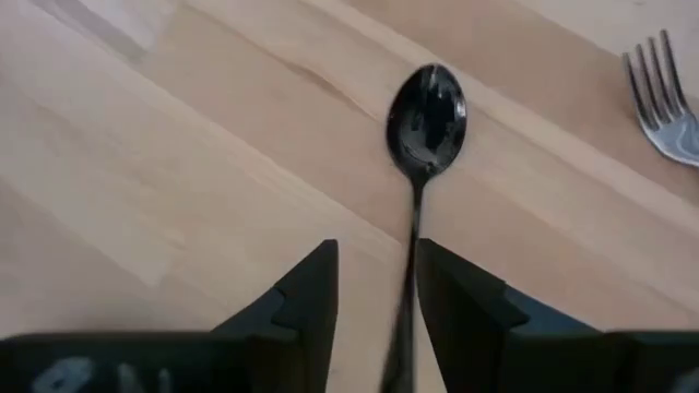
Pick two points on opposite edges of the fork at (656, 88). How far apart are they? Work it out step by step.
Actual size ≈ 5.8 cm
Opposite edges: (641, 44), (683, 163)
Size in the image = √((683 − 641)² + (163 − 44)²) = 126 px
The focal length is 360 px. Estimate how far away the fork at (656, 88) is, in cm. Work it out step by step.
Distance from the camera = focal length × actual size ÷ size in the image = 360 × 5.8 ÷ 126 = 16.6 cm
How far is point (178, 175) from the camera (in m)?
0.185
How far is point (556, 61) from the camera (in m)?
0.168
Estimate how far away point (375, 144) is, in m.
0.175
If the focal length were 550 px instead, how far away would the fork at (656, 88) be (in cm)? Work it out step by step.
Distance from the camera = focal length × actual size ÷ size in the image = 550 × 5.8 ÷ 126 = 25.3 cm
